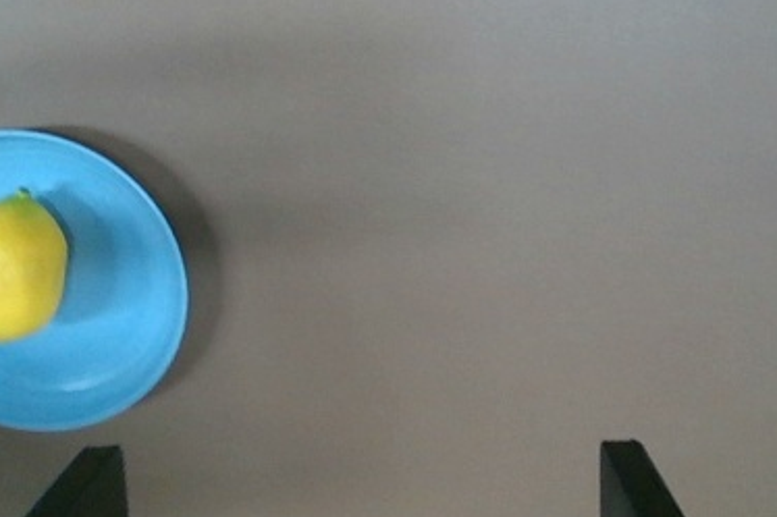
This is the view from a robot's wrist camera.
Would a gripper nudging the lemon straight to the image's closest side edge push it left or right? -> left
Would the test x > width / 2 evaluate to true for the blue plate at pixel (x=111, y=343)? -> no
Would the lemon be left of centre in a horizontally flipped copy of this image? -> no
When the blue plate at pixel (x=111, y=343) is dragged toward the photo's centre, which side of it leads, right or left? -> right
